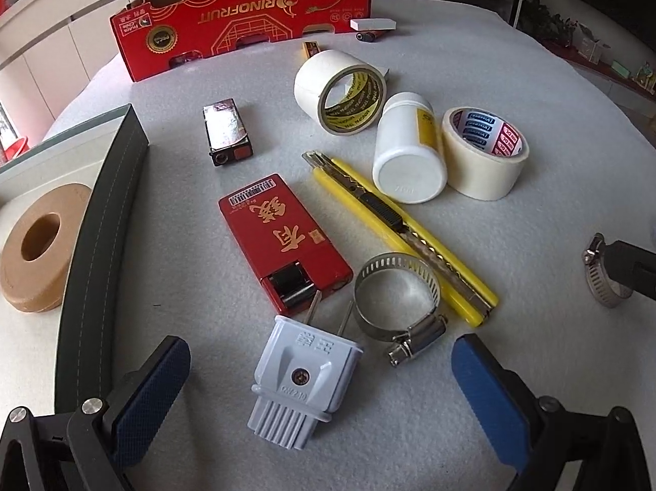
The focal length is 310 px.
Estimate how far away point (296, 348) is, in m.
0.10
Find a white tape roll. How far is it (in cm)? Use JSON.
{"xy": [472, 173], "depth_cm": 14.0}
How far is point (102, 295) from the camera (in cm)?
10.7
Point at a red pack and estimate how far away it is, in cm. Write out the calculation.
Location: (292, 257)
Endpoints: (248, 262), (315, 222)
Size in the image = sqrt((315 - 248)^2 + (262 - 222)^2) = 78 px
True size: about 3.3 cm
Depth = focal length * true size / size in the image = 310 * 3.3 / 78 = 13.1 cm
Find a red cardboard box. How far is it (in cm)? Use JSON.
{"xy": [210, 15], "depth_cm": 23.8}
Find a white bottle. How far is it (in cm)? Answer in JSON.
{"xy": [409, 173], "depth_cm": 13.1}
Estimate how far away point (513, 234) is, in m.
0.14
